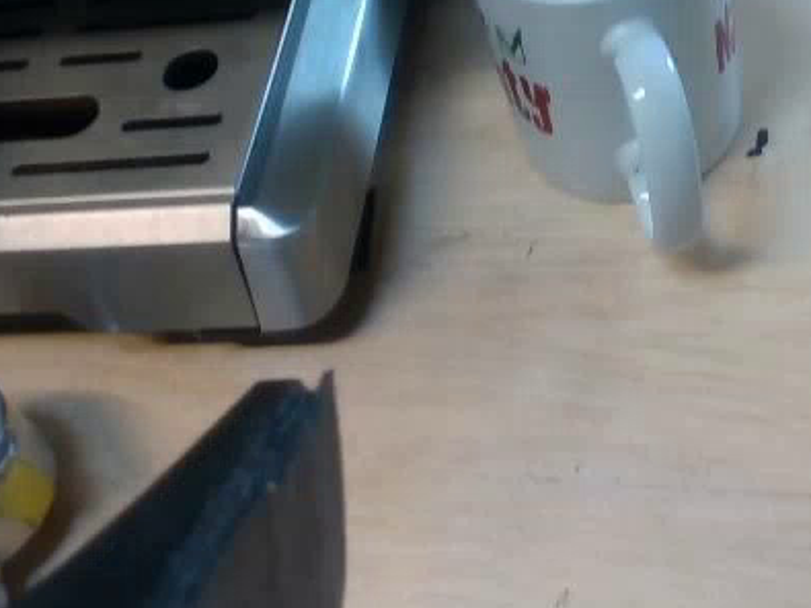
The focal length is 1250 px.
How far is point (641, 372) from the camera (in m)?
0.380
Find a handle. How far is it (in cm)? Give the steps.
Position in the image: (658, 161)
Opposite edges: (640, 21), (669, 249)
Size in the image = sqrt((669 - 640)^2 + (249 - 21)^2) = 230 px
Real size: about 6.9 cm
Depth = focal length * real size / size in the image = 1250 * 6.9 / 230 = 37.5 cm
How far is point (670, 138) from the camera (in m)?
0.349
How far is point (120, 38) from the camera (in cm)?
43.2
